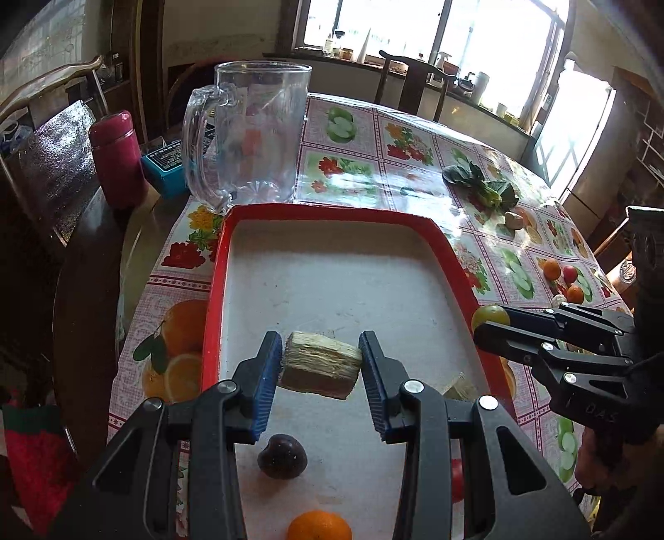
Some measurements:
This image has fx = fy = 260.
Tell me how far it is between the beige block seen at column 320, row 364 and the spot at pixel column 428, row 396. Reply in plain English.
The actual distance between the beige block seen at column 320, row 364 and the spot at pixel column 428, row 396 is close to 4.8 cm.
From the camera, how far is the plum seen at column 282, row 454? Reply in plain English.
From the look of it, the plum seen at column 282, row 454 is 11.0 cm from the camera.
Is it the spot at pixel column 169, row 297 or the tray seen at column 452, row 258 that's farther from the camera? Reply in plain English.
Seen from the camera, of the spot at pixel column 169, row 297 and the tray seen at column 452, row 258 the further one is the tray seen at column 452, row 258.
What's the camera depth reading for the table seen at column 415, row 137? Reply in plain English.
In camera coordinates, the table seen at column 415, row 137 has a depth of 39.6 cm.
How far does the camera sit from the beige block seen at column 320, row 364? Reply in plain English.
The beige block seen at column 320, row 364 is at a depth of 10.4 cm.
